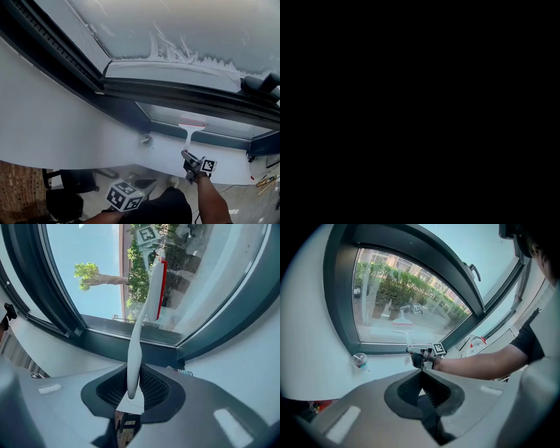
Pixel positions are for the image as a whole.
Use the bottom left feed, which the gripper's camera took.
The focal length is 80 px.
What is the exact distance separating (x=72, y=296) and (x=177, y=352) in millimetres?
603

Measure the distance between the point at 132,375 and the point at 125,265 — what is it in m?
0.234

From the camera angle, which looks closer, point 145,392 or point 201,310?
point 145,392

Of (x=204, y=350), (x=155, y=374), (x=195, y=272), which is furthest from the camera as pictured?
(x=204, y=350)

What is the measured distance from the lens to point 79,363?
394mm

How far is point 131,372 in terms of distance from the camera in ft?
0.325

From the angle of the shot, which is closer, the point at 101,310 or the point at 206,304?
the point at 206,304

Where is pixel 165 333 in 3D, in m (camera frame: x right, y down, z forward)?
(0.121, -0.013, 0.370)

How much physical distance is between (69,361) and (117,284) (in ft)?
1.733

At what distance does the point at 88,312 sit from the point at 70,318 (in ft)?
0.351

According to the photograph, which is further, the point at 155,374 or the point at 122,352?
the point at 122,352

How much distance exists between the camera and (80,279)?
189 mm

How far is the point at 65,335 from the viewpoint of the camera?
37.2cm

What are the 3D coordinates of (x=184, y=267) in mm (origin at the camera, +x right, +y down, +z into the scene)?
(108, -156, 130)

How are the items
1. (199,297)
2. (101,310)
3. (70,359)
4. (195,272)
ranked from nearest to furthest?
(195,272) < (199,297) < (101,310) < (70,359)

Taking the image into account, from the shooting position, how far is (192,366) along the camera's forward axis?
0.329 meters

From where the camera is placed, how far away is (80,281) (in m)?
0.197

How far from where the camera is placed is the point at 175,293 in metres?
0.197

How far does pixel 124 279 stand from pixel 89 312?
26.4 cm

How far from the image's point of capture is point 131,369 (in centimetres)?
10.0

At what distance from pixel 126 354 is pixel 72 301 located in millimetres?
389

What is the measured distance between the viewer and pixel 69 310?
0.936 ft

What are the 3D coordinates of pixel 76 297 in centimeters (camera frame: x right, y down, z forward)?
(-28.2, -16.4, 26.5)
